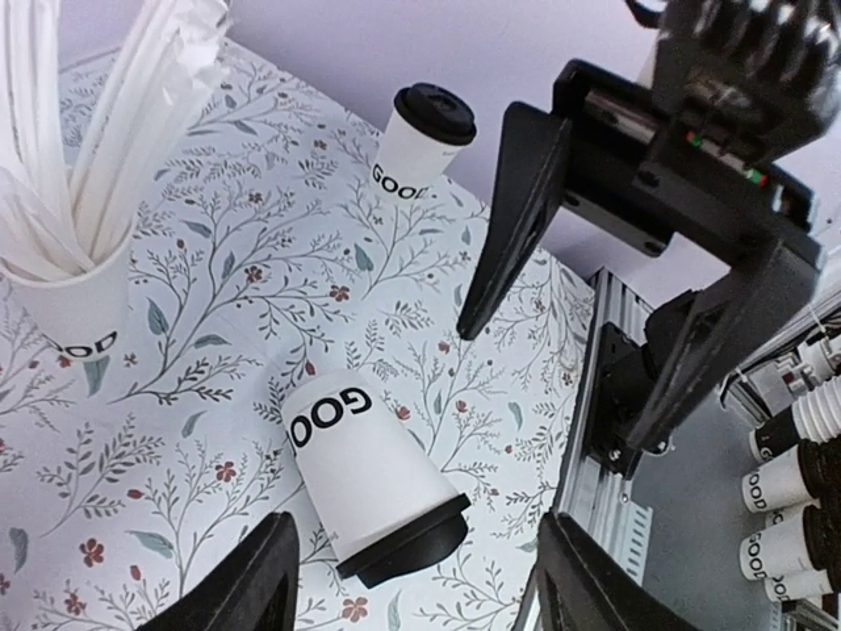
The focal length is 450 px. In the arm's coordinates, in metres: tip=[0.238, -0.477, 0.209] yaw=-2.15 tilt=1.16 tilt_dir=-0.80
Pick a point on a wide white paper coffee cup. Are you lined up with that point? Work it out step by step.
Wide white paper coffee cup: at (372, 480)
Spot straight below the gripper: (273, 571)
Error right in the image ≈ 0.036 m
Error up in the image ≈ 0.051 m
Image right, in the arm's axes = (cos(yaw), sin(yaw)) = (cos(-2.15), sin(-2.15)) = (-0.547, -0.837)
Image up, in the arm's axes = (-sin(yaw), cos(yaw)) = (0.837, -0.547)
Move = error right × image right + error up × image up = 0.036 × (-0.547, -0.837) + 0.051 × (0.837, -0.547) = (0.023, -0.058) m
Target = tip + move = (0.238, -0.477) + (0.023, -0.058) = (0.261, -0.535) m
Distance to move = √(0.023² + (-0.058)²) = 0.062 m
Lined up (within 0.02 m)? 0.062 ≥ 0.02, so no
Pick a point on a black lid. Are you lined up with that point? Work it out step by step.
Black lid: at (427, 539)
Spot straight below the gripper: (273, 571)
Error right in the image ≈ 0.065 m
Error up in the image ≈ 0.020 m
Image right, in the arm's axes = (cos(yaw), sin(yaw)) = (cos(-2.15), sin(-2.15)) = (-0.547, -0.837)
Image up, in the arm's axes = (-sin(yaw), cos(yaw)) = (0.837, -0.547)
Move = error right × image right + error up × image up = 0.065 × (-0.547, -0.837) + 0.020 × (0.837, -0.547) = (-0.019, -0.065) m
Target = tip + move = (0.238, -0.477) + (-0.019, -0.065) = (0.219, -0.542) m
Distance to move = √((-0.019)² + (-0.065)²) = 0.068 m
Lined up (within 0.02 m)? 0.068 ≥ 0.02, so no
